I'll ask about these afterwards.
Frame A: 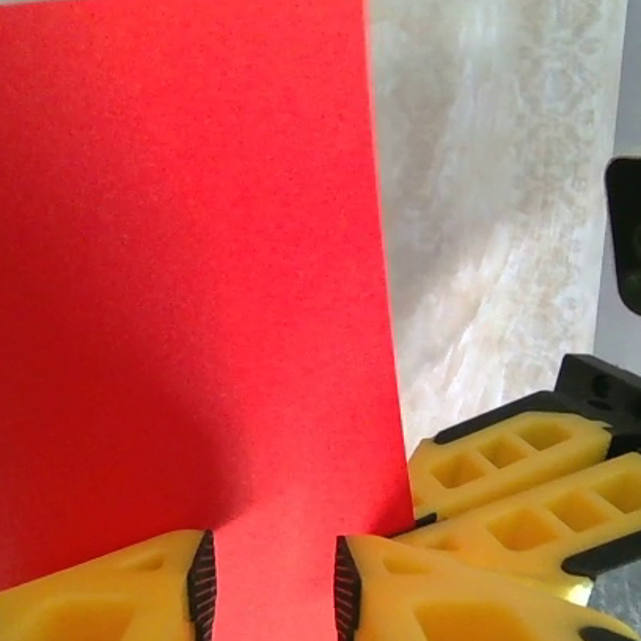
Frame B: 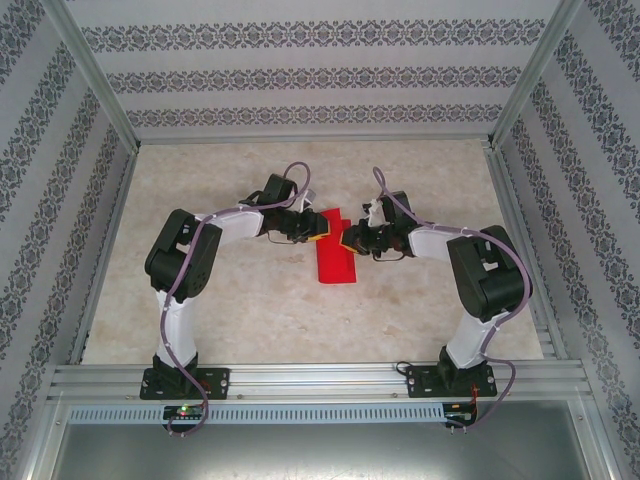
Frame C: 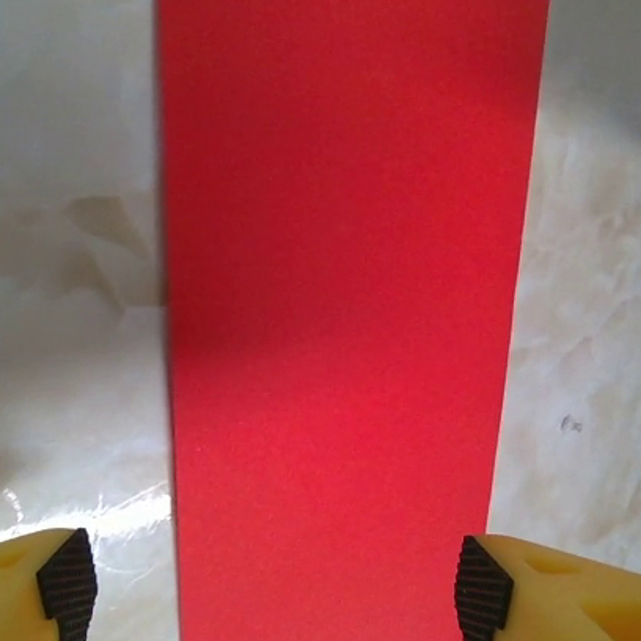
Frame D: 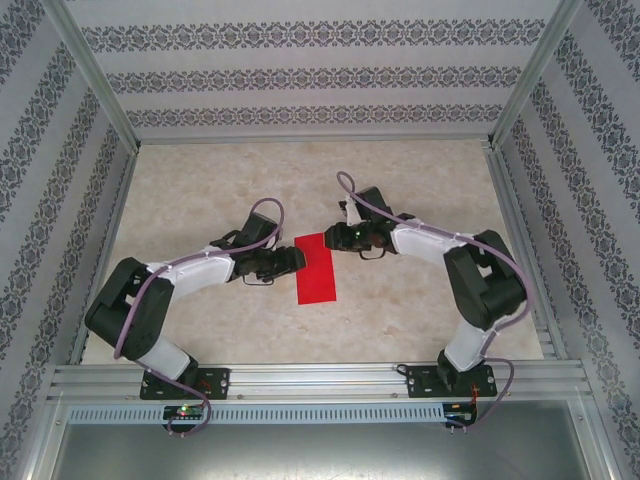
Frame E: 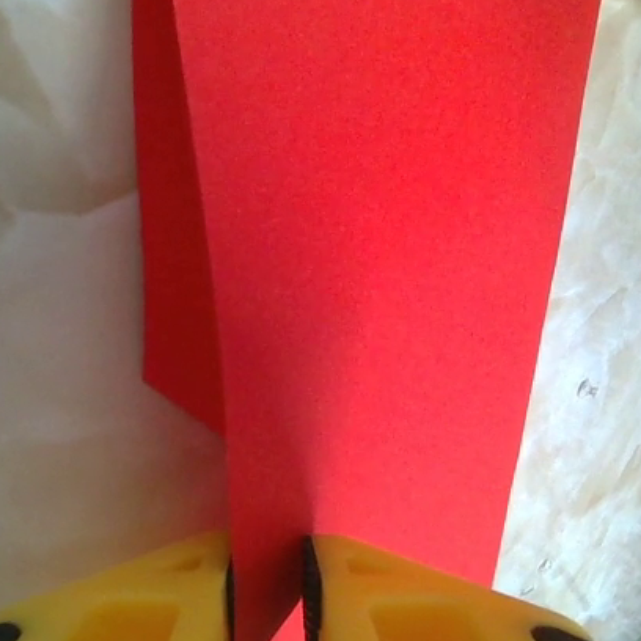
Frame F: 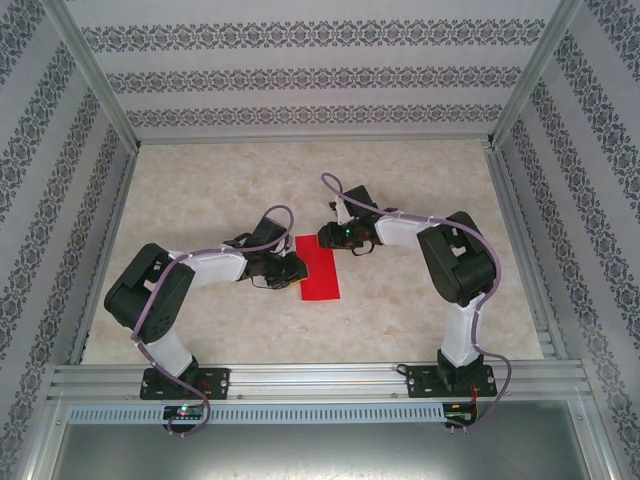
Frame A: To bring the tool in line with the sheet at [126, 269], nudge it left.
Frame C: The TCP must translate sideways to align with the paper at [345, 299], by 0.6in right.
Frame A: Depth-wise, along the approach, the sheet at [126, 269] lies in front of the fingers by 0.5in.
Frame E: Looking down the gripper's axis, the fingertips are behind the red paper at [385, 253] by 1.2in.
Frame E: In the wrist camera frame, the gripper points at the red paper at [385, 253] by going up.
